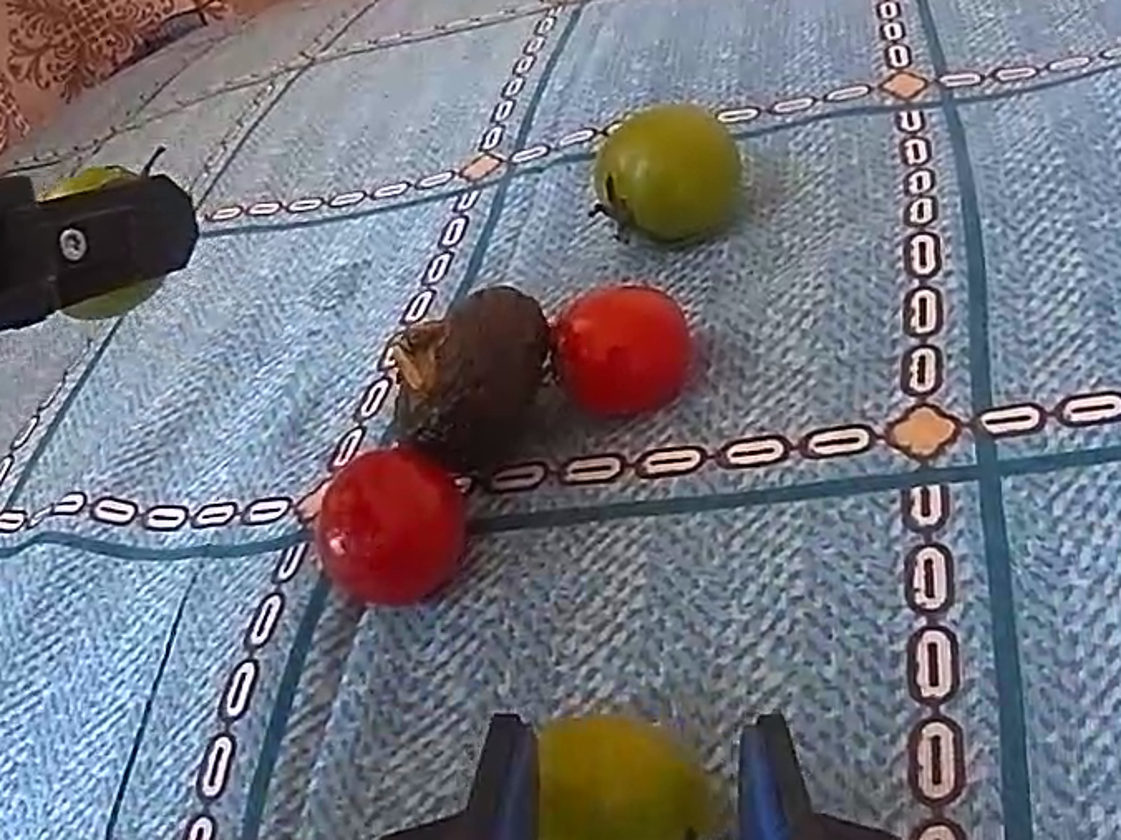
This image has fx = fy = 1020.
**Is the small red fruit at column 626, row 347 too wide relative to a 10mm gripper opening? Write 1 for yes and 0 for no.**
1

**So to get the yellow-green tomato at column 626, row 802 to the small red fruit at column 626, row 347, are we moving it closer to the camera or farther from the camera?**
Farther.

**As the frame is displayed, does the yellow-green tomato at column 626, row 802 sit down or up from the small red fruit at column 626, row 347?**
Down.

